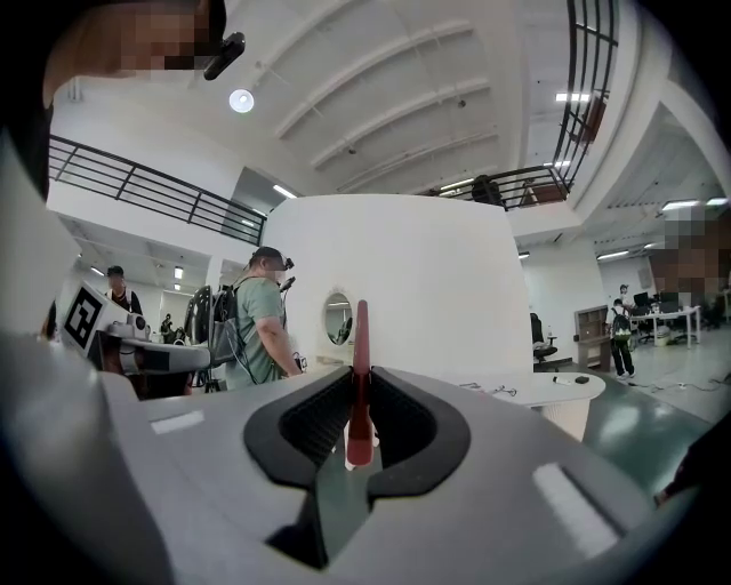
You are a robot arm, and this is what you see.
Prompt: Need to know how much deeper the surface at (306, 169) is than the surface at (476, 361). Round it. Say it as you would aloud.
Response: three hundred seventy-three centimetres

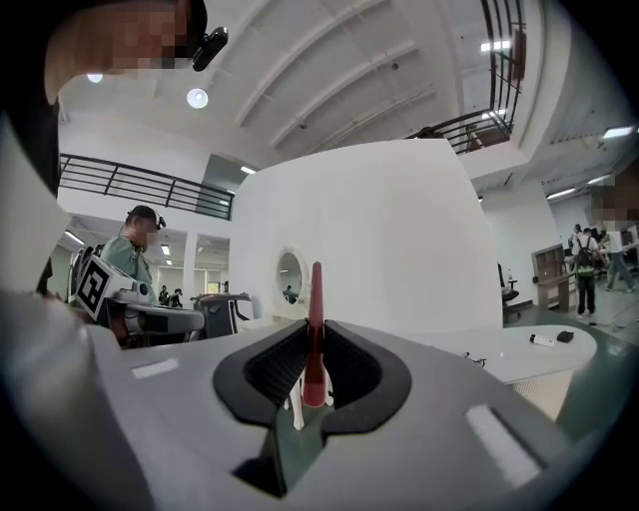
Prompt: Need to know how much deeper the surface at (299, 272) is than the surface at (330, 224). Round it. Say it as you would aloud.
Response: twenty-five centimetres

